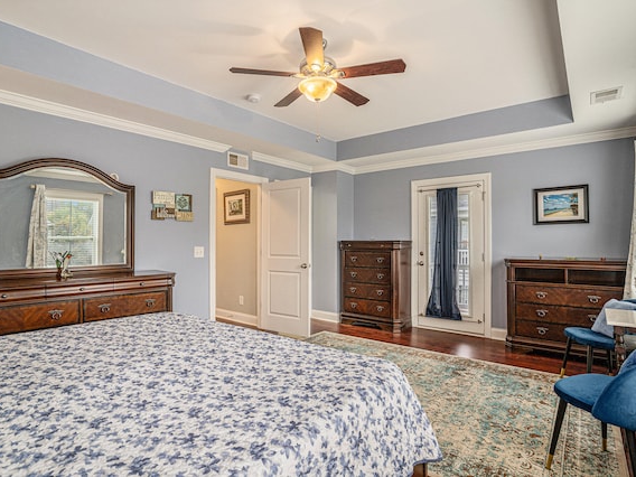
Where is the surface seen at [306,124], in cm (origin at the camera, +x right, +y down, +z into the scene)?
(-14, -135, 444)

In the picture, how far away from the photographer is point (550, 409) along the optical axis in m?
2.63

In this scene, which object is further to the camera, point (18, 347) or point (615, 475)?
point (615, 475)

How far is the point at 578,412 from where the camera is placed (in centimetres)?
261

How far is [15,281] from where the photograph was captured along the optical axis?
2.72 m

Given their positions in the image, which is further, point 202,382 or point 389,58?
point 389,58

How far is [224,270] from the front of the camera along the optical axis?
5.71 m

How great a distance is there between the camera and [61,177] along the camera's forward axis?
10.1ft

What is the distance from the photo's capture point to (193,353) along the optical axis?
5.01 ft

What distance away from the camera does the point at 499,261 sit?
4581 millimetres

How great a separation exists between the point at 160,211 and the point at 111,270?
759mm

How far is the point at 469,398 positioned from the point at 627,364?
1317 millimetres

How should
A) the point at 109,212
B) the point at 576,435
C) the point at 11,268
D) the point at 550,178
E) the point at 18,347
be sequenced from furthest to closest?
the point at 550,178 → the point at 109,212 → the point at 11,268 → the point at 576,435 → the point at 18,347

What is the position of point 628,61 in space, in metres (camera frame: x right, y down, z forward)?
(2.02, -1.15, 2.50)

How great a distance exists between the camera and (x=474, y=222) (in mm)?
4766

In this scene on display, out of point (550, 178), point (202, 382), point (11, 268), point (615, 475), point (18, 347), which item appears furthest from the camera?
point (550, 178)

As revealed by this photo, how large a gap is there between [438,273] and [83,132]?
167 inches

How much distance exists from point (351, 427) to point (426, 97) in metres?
3.31

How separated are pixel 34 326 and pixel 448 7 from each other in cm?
343

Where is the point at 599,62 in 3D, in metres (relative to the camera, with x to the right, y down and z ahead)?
(1.84, -1.15, 2.51)

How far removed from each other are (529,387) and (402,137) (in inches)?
117

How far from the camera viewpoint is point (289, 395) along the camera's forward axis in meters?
1.15

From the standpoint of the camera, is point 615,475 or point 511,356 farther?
point 511,356
